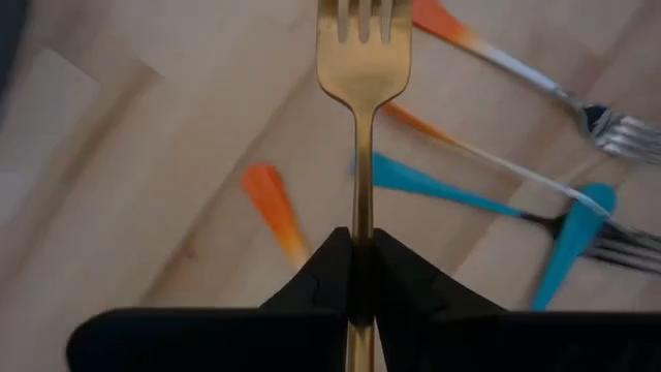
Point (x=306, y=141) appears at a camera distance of 194 millimetres.
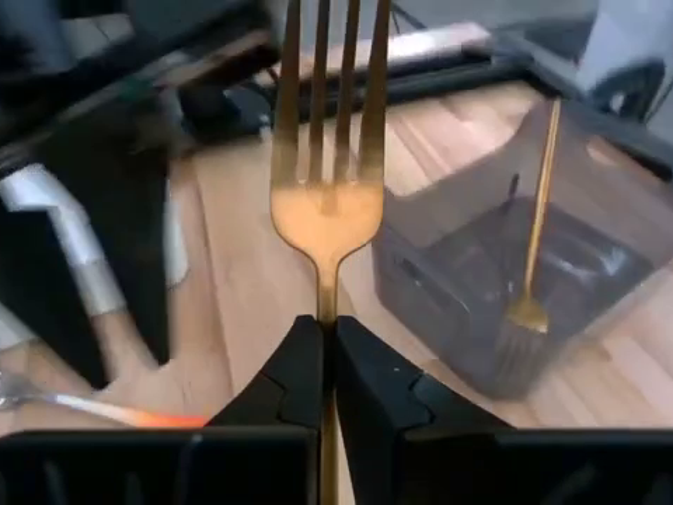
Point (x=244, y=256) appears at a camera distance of 359 millimetres.
